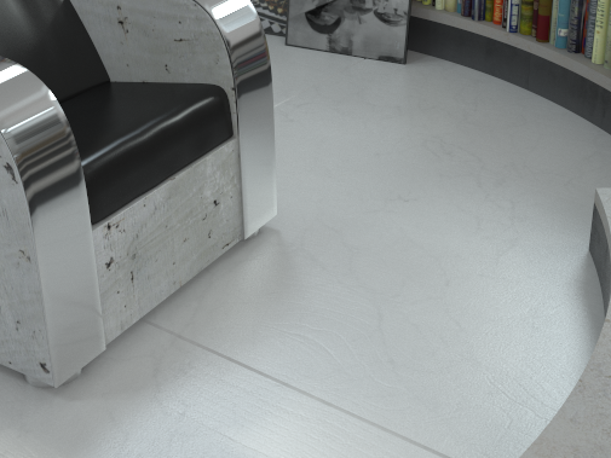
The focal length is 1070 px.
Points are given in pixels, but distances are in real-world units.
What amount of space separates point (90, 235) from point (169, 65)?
580 mm

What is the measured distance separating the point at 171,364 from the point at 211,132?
534 mm

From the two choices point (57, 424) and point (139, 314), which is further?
point (139, 314)

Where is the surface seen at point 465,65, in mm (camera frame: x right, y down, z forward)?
(568, -580, 3768)

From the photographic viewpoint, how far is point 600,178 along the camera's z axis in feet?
9.86

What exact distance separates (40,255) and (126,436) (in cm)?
39

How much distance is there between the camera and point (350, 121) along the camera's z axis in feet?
11.1

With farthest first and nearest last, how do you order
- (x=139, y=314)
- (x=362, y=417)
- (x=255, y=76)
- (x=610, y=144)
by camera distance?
1. (x=610, y=144)
2. (x=255, y=76)
3. (x=139, y=314)
4. (x=362, y=417)

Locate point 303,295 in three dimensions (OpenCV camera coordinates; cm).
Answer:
(-1, 15, 252)

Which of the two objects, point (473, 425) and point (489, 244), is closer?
point (473, 425)

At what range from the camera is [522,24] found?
352 cm

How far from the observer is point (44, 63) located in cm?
254

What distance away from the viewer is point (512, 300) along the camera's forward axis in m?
2.48

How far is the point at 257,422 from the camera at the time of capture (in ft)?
7.00

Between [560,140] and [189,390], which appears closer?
[189,390]

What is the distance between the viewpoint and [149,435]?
211 centimetres

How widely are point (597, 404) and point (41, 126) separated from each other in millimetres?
1121

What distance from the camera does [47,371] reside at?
2173 millimetres

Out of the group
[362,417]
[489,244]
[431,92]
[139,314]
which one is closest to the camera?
[362,417]

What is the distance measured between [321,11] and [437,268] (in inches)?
61.8

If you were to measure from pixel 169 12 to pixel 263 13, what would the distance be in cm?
163

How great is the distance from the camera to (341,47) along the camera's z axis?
3.88 metres

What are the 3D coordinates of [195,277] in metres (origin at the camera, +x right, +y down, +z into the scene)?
(-0.26, 0.11, 2.60)
